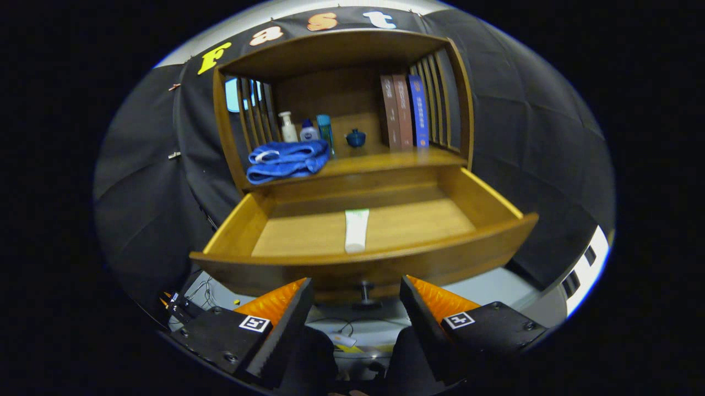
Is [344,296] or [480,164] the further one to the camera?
[480,164]

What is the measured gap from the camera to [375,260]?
165 mm

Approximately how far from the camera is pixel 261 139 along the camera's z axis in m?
0.468

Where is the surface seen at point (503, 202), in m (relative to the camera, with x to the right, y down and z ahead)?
(0.241, -0.006, 0.223)

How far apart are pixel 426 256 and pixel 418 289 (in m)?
0.061

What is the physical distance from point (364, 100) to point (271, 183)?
0.484m

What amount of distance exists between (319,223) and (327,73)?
61.2 cm

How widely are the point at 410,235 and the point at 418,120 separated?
37.6 cm

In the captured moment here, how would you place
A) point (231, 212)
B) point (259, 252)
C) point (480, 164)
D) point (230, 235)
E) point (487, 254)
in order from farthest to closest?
point (231, 212) → point (480, 164) → point (259, 252) → point (230, 235) → point (487, 254)

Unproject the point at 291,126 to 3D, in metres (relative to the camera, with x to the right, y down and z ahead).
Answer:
(-0.207, -0.287, 0.495)

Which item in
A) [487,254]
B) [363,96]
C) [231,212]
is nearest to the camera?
[487,254]

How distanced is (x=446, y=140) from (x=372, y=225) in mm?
333

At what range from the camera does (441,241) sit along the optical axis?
165 mm

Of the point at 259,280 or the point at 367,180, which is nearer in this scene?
the point at 259,280

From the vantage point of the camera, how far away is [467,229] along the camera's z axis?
0.326m

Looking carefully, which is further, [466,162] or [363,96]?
[363,96]

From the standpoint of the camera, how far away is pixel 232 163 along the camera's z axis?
33.3cm

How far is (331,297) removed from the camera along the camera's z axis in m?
0.211

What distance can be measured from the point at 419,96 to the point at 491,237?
18.49 inches

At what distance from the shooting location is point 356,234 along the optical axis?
0.362 m

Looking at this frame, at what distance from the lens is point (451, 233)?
0.329 m

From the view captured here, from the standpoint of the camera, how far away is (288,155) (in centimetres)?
37.4

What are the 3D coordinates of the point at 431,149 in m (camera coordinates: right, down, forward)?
(0.212, -0.181, 0.457)
